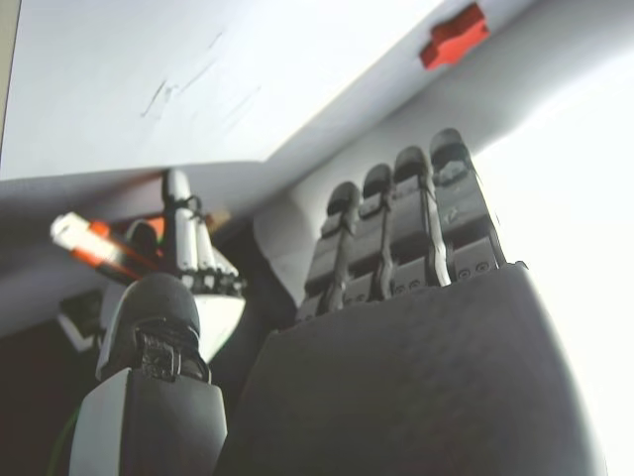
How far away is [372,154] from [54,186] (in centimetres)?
34.5

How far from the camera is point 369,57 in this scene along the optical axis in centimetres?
25.3

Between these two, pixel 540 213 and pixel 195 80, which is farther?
pixel 540 213

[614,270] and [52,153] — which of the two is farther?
[614,270]

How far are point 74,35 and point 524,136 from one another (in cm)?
38.1

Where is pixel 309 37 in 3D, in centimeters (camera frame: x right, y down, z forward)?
(-1.8, -12.9, 19.5)

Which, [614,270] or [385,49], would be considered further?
[614,270]

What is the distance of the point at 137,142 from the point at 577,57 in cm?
38.3

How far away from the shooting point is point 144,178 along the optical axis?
0.882 ft

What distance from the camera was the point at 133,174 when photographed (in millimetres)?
252

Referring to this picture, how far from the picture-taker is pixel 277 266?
0.605 meters

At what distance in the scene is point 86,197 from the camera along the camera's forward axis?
0.253 metres

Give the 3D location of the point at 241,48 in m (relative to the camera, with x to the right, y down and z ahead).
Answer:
(-0.053, -0.112, 0.177)

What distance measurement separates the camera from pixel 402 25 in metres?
0.230

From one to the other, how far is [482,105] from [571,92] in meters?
0.083

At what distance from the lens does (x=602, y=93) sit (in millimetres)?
300

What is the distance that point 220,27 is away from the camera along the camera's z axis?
0.510 feet

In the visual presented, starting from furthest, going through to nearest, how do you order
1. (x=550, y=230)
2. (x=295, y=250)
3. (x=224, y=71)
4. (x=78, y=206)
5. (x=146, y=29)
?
(x=295, y=250) > (x=550, y=230) > (x=78, y=206) > (x=224, y=71) > (x=146, y=29)

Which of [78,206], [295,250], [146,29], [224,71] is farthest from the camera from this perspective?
[295,250]

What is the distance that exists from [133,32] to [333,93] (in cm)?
17.4

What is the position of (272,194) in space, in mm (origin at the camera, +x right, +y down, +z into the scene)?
(-107, -95, 528)

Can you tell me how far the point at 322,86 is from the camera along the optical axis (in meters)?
0.262

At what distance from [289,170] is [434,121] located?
0.195m
